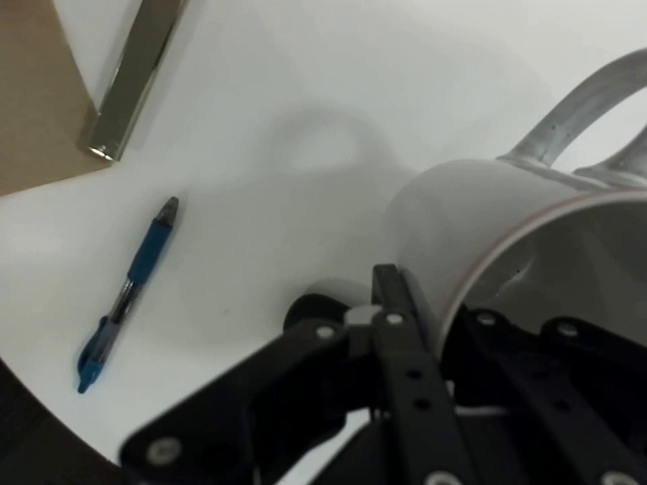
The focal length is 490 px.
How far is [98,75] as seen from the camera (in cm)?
24.9

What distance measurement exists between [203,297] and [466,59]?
19.3 cm

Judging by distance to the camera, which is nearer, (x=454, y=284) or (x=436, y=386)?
(x=436, y=386)

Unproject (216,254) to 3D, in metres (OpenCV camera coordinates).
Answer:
(-0.061, 0.007, 0.280)

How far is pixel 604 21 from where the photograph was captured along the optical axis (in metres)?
0.245

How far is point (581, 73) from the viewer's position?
25.2cm

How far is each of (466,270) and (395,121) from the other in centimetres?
15.3

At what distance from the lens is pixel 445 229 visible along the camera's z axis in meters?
0.147

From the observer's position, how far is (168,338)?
0.298m

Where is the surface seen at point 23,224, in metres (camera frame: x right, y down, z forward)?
(-0.167, -0.010, 0.274)

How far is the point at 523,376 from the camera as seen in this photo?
0.317 ft

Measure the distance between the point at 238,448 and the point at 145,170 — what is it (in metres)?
0.210

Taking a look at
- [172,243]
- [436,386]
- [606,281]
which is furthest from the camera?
[172,243]

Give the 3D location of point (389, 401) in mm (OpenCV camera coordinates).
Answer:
(12, 29, 90)

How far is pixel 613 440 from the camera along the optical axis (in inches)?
3.05

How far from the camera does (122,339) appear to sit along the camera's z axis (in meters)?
0.298

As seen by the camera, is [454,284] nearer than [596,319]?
Yes

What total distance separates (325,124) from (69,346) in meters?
0.204

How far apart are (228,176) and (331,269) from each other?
78mm

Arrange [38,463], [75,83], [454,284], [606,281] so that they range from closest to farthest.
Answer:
[454,284]
[606,281]
[75,83]
[38,463]

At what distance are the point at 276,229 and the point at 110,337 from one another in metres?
0.117

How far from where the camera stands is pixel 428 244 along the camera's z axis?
151 millimetres

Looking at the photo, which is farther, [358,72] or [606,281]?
[358,72]
